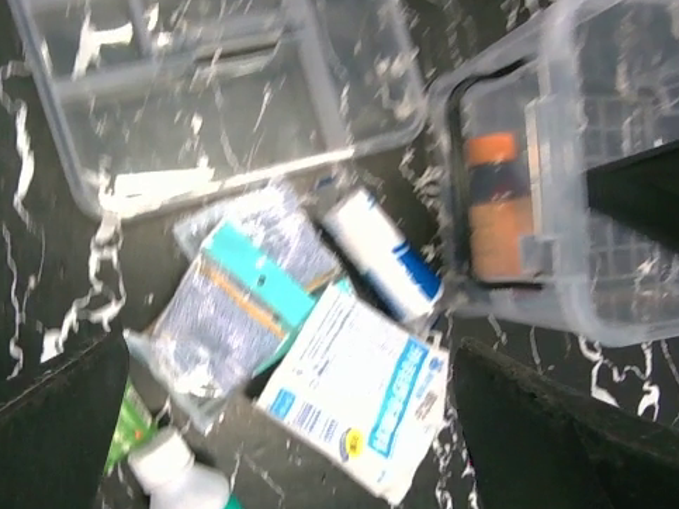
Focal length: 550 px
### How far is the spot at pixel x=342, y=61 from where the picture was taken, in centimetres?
Roughly 34.2 cm.

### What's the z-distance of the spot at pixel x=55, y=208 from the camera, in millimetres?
Roughly 279 mm from the viewpoint.

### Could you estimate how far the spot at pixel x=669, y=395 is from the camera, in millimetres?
Close to 437 mm.

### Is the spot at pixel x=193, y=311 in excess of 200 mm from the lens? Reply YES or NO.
YES

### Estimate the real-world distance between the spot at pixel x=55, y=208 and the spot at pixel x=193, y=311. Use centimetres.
Approximately 9.1 cm.

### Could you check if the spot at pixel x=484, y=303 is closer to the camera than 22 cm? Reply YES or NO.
NO

